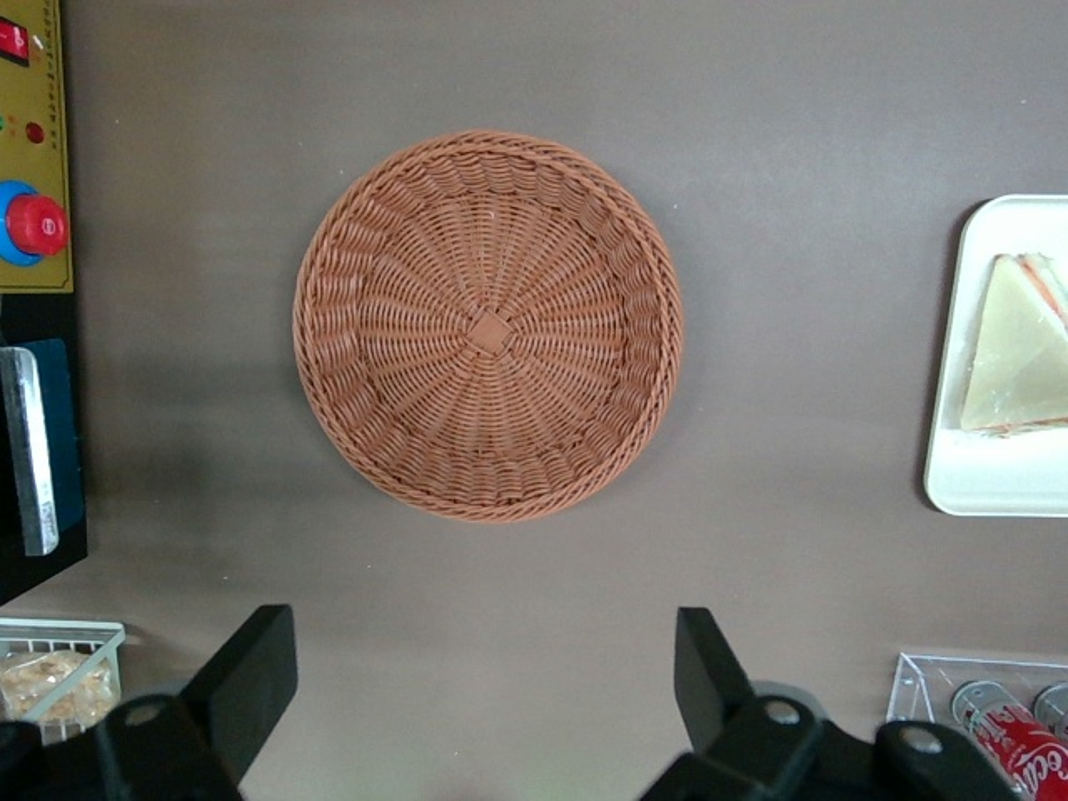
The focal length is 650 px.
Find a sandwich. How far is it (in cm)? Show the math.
Location: (1013, 349)
Edge pixels: (1013, 256), (1013, 433)
Size in the image = 433 - 256 = 177 px
Physical size: about 14.2 cm
Distance = focal length * physical size / size in the image = 650 * 14.2 / 177 = 52.1 cm
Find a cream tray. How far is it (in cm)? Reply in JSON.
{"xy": [958, 484], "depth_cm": 55.6}
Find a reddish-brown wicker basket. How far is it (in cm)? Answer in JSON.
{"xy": [489, 326], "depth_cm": 52.8}
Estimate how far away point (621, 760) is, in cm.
63.1
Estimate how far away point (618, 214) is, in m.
0.464
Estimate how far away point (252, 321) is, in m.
0.544
